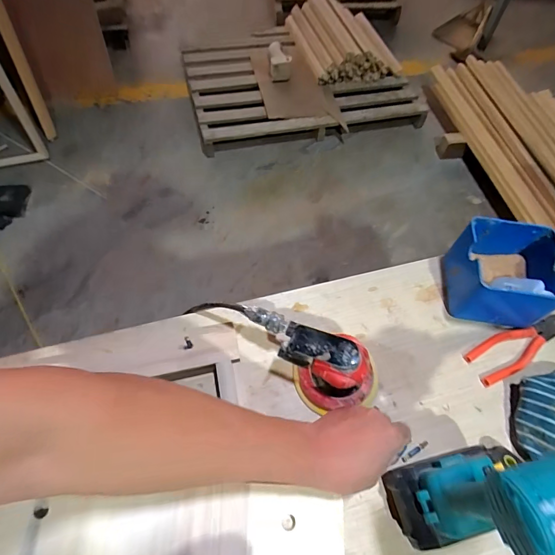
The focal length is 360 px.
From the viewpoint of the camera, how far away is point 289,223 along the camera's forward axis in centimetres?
157.3

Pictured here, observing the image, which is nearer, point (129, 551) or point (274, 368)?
point (129, 551)

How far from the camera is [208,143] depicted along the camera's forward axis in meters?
1.667

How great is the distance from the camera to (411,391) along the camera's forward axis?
1.613ft

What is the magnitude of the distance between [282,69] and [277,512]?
6.372 feet

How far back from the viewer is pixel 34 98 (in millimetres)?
1488

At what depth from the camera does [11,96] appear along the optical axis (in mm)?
1499

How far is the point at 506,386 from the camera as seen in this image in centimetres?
49.5

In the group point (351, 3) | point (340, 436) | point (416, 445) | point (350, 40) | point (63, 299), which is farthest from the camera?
point (351, 3)

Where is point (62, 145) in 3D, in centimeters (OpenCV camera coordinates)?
(-96.4, -59.4, 161.9)

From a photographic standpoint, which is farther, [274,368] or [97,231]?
[97,231]

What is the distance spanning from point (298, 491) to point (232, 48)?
2186mm

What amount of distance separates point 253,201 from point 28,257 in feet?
3.000

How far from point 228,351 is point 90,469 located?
24.0cm

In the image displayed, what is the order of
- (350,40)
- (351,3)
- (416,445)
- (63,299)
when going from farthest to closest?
(351,3), (350,40), (63,299), (416,445)

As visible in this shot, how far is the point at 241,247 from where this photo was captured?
59.45 inches

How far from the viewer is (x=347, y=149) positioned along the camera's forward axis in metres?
1.825

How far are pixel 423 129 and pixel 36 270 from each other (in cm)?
194.1

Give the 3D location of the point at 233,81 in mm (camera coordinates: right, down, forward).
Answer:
(-227, -1024, 1841)

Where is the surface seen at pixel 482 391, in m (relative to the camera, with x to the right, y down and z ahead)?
(0.285, 0.158, 0.491)

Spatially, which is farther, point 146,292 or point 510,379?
point 146,292

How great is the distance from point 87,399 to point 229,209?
54.93 inches

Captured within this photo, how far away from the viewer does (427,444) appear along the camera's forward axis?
0.455 metres
